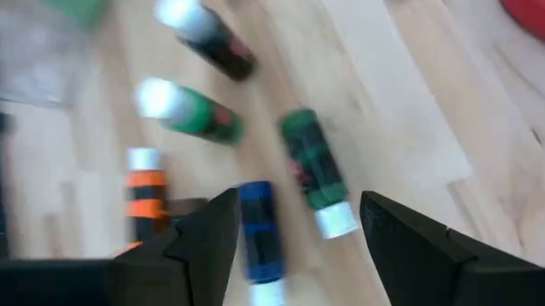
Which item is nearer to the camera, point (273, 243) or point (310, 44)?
point (273, 243)

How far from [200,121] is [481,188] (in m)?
0.206

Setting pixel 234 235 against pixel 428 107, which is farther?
pixel 428 107

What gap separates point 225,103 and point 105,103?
16.1cm

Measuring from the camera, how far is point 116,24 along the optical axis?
35.9 centimetres

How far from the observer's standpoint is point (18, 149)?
1.283 ft

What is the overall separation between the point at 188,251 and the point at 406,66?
0.760 ft

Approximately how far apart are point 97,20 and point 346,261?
0.403 m

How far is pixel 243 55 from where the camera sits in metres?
0.250

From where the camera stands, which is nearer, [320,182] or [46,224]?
[320,182]

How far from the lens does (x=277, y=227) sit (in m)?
0.254

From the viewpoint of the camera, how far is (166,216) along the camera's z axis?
27.5cm

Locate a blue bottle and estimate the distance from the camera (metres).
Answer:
(260,241), 0.225 metres

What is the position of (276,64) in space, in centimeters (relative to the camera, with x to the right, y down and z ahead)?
(0.3, -8.4, 27.6)

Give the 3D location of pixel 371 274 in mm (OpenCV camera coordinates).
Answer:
(76, 93, 224)

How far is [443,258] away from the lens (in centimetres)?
6.1

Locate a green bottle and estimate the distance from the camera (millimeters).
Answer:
[312,171], 218 millimeters

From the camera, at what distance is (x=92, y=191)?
1.098 feet

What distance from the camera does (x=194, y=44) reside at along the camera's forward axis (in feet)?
0.707
